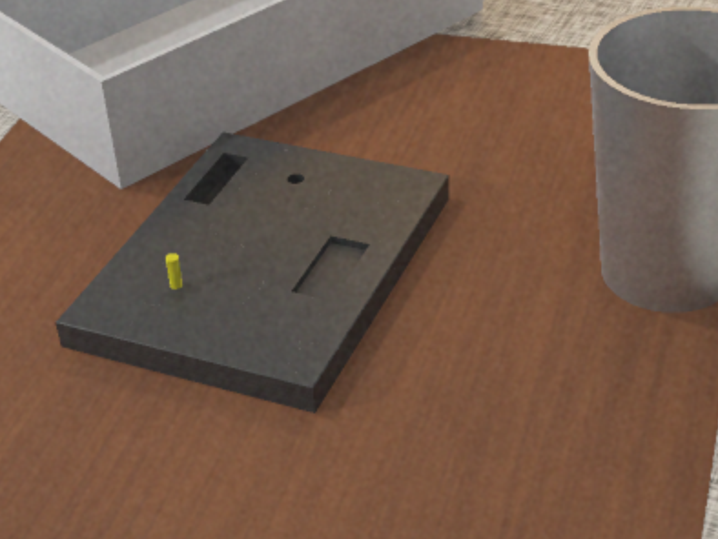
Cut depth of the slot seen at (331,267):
0.4 centimetres
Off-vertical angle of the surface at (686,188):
6°
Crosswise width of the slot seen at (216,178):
1.4 centimetres
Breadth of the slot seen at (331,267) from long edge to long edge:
1.9 centimetres
